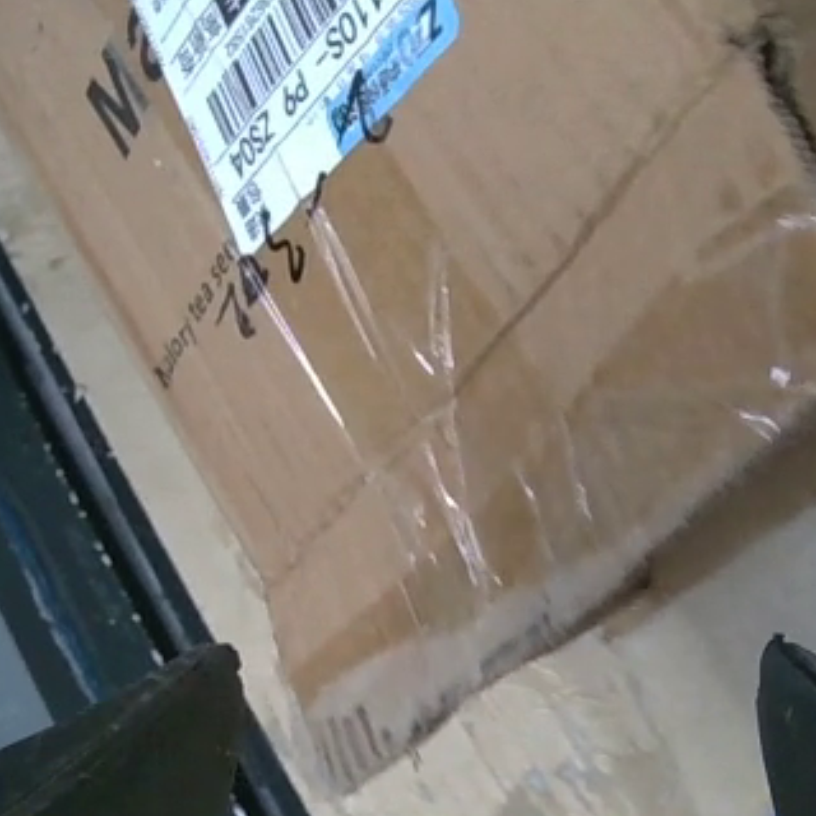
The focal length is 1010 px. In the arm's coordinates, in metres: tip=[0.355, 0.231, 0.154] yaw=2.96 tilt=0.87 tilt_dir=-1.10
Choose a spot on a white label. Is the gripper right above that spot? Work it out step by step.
White label: at (294, 24)
Spot straight below the gripper: (596, 617)
Gap right in the picture ≈ -0.066 m
Gap up in the picture ≈ 0.104 m
Picture right, in the arm's axes = (cos(yaw), sin(yaw)) = (cos(2.96), sin(2.96)) = (-0.984, 0.181)
Picture up, in the arm's axes = (-sin(yaw), cos(yaw)) = (-0.181, -0.984)
Move = gap right * picture right + gap up * picture up = -0.066 * (-0.984, 0.181) + 0.104 * (-0.181, -0.984) = (0.046, -0.114) m
Target = tip + move = (0.355, 0.231) + (0.046, -0.114) = (0.401, 0.117) m
Length of the move = sqrt(0.046^2 + (-0.114)^2) = 0.123 m
Lined up (within 0.02 m)? 0.123 >= 0.02, so no
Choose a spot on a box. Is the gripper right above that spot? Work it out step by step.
Box: at (554, 309)
Spot straight below the gripper: (596, 617)
Gap right in the picture ≈ -0.008 m
Gap up in the picture ≈ 0.051 m
Picture right, in the arm's axes = (cos(yaw), sin(yaw)) = (cos(2.96), sin(2.96)) = (-0.984, 0.181)
Picture up, in the arm's axes = (-sin(yaw), cos(yaw)) = (-0.181, -0.984)
Move = gap right * picture right + gap up * picture up = -0.008 * (-0.984, 0.181) + 0.051 * (-0.181, -0.984) = (-0.001, -0.052) m
Target = tip + move = (0.355, 0.231) + (-0.001, -0.052) = (0.354, 0.179) m
Length of the move = sqrt((-0.001)^2 + (-0.052)^2) = 0.052 m
Lined up (within 0.02 m)? 0.052 >= 0.02, so no
